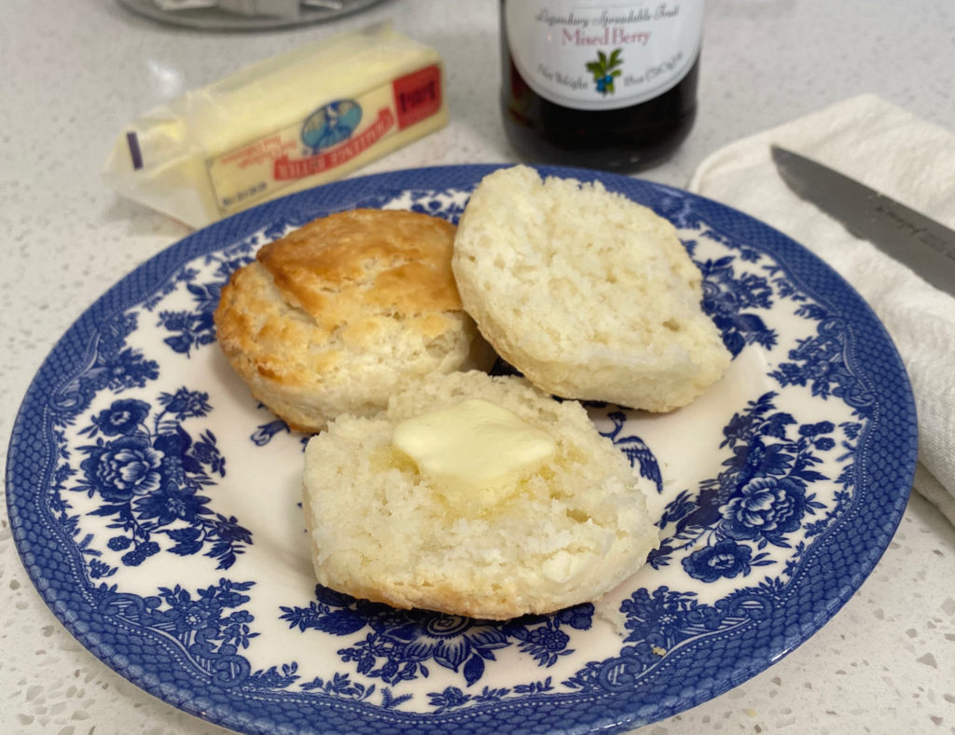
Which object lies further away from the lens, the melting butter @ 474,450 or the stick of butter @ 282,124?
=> I'd go with the stick of butter.
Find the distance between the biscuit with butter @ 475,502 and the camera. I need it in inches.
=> 12.5 in, roughly.
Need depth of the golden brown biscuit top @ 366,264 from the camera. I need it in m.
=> Looks like 0.371 m.
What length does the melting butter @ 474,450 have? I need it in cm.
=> 3.9 cm.
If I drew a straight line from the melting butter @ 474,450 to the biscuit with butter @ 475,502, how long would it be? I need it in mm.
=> That's roughly 14 mm.
